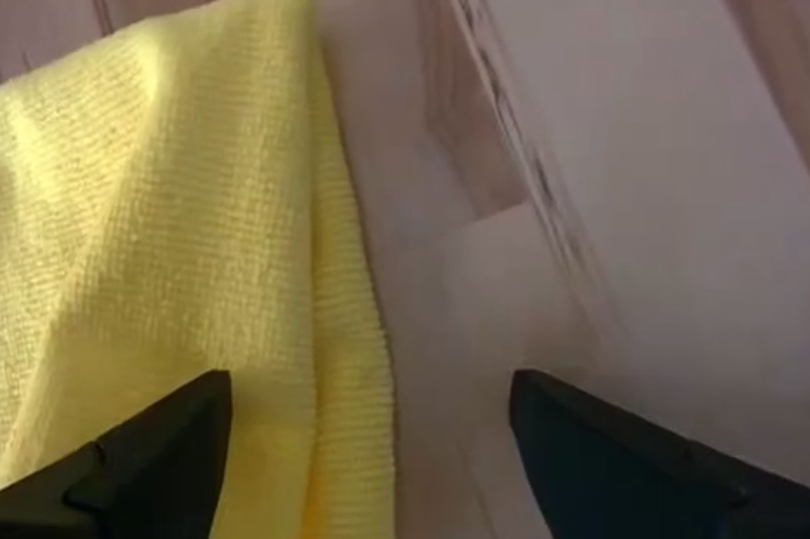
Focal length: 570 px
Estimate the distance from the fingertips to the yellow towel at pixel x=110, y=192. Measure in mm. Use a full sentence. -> The separation between the fingertips and the yellow towel at pixel x=110, y=192 measures 71 millimetres.
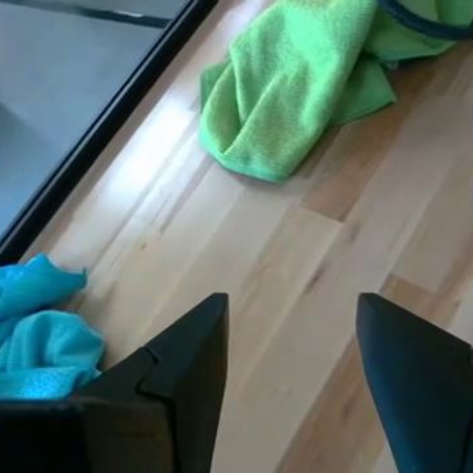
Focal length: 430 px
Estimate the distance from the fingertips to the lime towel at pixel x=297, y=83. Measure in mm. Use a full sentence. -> The separation between the fingertips and the lime towel at pixel x=297, y=83 measures 256 millimetres.
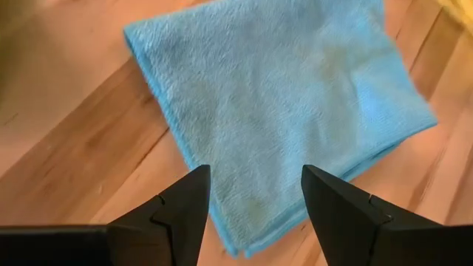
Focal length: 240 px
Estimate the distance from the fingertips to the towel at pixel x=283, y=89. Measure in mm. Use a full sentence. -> The separation between the fingertips and the towel at pixel x=283, y=89 measures 88 millimetres.
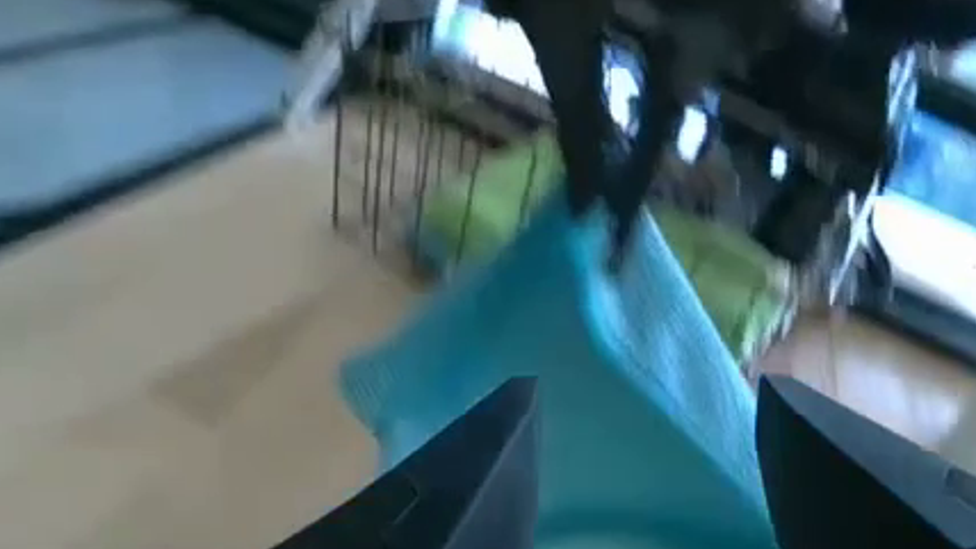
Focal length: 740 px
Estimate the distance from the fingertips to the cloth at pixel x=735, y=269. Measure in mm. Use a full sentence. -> The separation between the fingertips and the cloth at pixel x=735, y=269 measures 343 millimetres.
